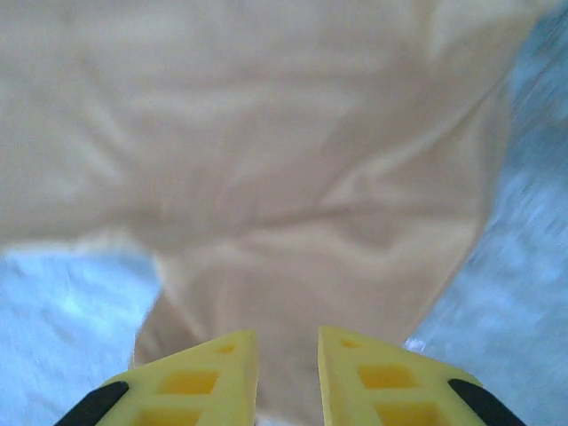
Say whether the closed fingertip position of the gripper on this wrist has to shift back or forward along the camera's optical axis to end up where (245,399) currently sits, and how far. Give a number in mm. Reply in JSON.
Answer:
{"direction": "back", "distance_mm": 21}

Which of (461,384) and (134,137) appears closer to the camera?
(461,384)

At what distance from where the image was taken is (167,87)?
187mm

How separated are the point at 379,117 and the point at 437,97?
2.9 cm

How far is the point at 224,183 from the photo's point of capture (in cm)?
18.9

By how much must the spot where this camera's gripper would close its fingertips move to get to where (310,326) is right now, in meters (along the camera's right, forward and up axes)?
(0.013, 0.101, -0.028)

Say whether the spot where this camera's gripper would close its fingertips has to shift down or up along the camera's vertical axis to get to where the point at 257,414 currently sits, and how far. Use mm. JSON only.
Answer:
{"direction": "down", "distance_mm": 86}

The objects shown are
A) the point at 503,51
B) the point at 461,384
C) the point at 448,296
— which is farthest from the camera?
the point at 448,296

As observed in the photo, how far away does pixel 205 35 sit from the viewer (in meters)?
0.179

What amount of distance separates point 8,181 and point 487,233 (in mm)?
276

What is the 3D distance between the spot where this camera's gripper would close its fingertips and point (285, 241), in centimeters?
9.8

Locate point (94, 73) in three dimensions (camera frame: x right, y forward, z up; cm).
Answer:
(-10.6, 19.0, 7.8)

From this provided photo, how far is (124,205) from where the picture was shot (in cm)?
20.1

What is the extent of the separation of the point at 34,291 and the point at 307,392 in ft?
0.608

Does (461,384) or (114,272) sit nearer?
(461,384)

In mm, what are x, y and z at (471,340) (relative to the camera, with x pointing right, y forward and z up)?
(98, 181, -67)

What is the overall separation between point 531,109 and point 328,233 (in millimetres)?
112

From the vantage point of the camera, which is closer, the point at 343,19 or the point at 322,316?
the point at 343,19

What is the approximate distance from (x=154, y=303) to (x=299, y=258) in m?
0.093

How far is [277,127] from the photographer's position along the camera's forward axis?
0.592 ft

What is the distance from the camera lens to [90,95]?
19.3cm

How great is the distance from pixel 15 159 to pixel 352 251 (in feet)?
0.679

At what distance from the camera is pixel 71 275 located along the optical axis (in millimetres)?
216

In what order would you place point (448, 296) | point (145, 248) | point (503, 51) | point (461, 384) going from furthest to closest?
point (145, 248), point (448, 296), point (503, 51), point (461, 384)

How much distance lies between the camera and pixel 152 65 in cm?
18.5

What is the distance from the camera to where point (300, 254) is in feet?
0.619

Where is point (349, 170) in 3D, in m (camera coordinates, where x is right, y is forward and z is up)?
(0.033, 0.178, 0.022)
